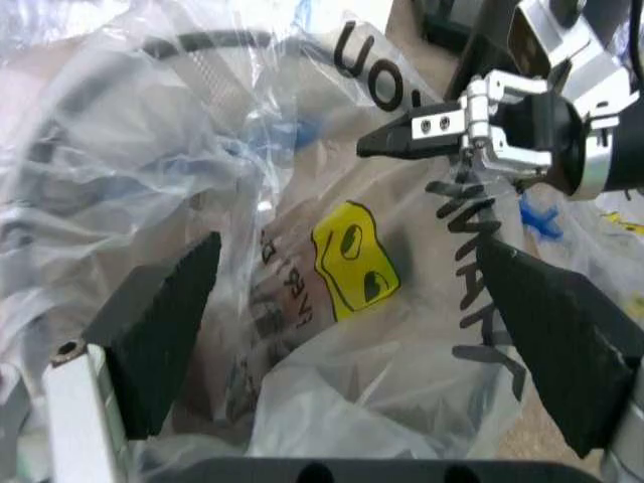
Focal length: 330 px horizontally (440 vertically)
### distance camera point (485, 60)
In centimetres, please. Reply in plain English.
The depth of point (485, 60) is 65.5 centimetres.

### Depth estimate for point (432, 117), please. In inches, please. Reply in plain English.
Along the camera's viewing axis, point (432, 117) is 7.6 inches out.

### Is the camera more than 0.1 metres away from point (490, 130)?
Yes.

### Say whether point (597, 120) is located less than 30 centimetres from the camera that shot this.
Yes.

